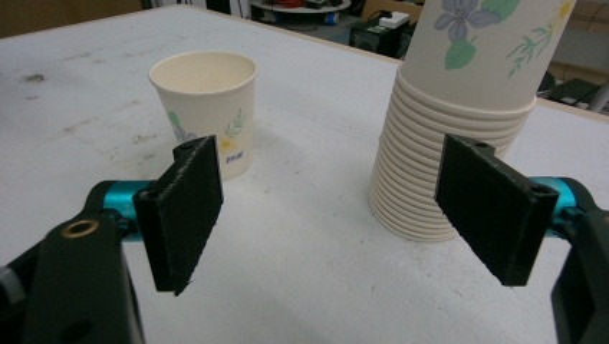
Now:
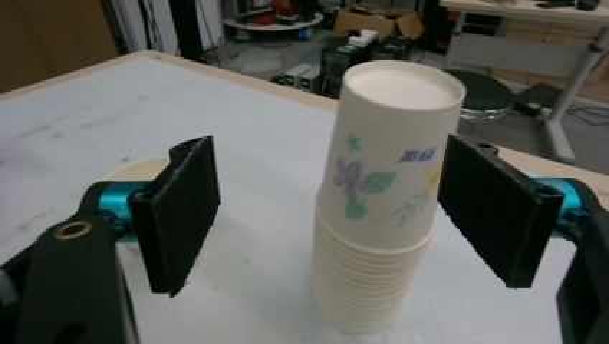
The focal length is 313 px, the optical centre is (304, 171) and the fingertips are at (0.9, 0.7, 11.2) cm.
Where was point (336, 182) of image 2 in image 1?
[439, 26]
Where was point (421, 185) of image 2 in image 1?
[549, 14]
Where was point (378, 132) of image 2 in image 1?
out of view
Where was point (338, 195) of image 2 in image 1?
[440, 41]
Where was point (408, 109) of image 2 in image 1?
out of view
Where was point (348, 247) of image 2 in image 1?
[441, 109]
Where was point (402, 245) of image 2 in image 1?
[507, 105]
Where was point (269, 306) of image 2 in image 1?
[323, 211]
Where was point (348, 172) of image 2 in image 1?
[459, 5]
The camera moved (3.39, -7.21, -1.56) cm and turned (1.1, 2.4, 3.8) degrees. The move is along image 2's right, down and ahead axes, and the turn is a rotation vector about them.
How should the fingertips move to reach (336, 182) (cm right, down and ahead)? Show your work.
Same point in image 1: (439, 26)
Lens distortion: small
Corrected for the turn = (439, 26) rotated by (-1.1, -2.4, -3.8) degrees = (413, 28)
Shift in y = 28 - 182 = -154 px
Pixels from centre = 28 - 171 = -143 px
Depth = (focal length * move down - pixels from centre * move ahead) / shift = (313 * (-7.21) - (-143) * (-1.56)) / (-154) = (-2256.73 - 223.08) / (-154) = -2479.81 / (-154) = 16.1 cm
Right of the camera = (x - centre x) * depth / focal length = (336 - 304) * 16.1 / 313 = 1.6 cm
Down from the camera = (y - centre y) * depth / focal length = (182 - 171) * 16.1 / 313 = 0.6 cm
Offset = (right, down, depth) - fingertips = (1.6, 0.6, 16.1) - (0.9, 0.7, 11.2) = (0.7, -0.1, 4.9) cm
Between the fingers? no
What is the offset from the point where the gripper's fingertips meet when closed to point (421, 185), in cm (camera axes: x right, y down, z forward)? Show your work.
Same point in image 1: (549, 14)
Lens distortion: small
Corrected for the turn = (549, 14) rotated by (-1.1, -2.4, -3.8) degrees = (516, 11)
Shift in y = 11 - 185 = -174 px
Pixels from centre = 11 - 171 = -160 px
Depth = (focal length * move down - pixels from centre * move ahead) / shift = (313 * (-7.21) - (-160) * (-1.56)) / (-174) = (-2256.73 - 249.6) / (-174) = -2506.33 / (-174) = 14.4 cm
Right of the camera = (x - centre x) * depth / focal length = (421 - 304) * 14.4 / 313 = 5.4 cm
Down from the camera = (y - centre y) * depth / focal length = (185 - 171) * 14.4 / 313 = 0.6 cm
Offset = (right, down, depth) - fingertips = (5.4, 0.6, 14.4) - (0.9, 0.7, 11.2) = (4.5, -0.1, 3.2) cm
Between the fingers? no
